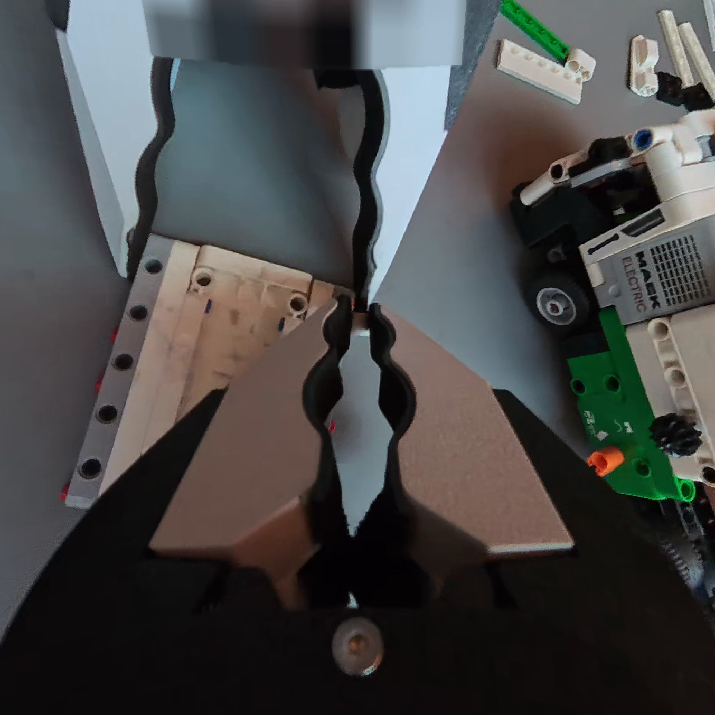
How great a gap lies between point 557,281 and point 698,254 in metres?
0.048

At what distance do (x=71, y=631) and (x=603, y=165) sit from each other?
0.164 m

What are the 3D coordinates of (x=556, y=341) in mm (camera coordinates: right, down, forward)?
(90, -8, 190)

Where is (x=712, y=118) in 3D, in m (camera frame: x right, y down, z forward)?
(0.109, -0.074, 0.127)

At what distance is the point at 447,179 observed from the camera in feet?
0.610

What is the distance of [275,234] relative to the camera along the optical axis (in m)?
0.160

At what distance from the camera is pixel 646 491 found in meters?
0.155

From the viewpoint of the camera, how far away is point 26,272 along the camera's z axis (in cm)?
13.5

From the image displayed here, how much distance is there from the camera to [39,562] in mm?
126

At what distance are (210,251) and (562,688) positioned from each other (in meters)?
0.144

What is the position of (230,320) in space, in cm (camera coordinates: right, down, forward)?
(-4.4, -1.3, 14.8)

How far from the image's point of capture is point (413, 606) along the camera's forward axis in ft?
0.473

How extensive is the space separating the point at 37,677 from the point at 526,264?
0.198m

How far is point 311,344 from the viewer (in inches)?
4.36

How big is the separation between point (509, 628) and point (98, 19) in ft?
0.463

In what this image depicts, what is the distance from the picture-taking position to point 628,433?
156 millimetres

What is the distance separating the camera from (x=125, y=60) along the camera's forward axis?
0.102 metres
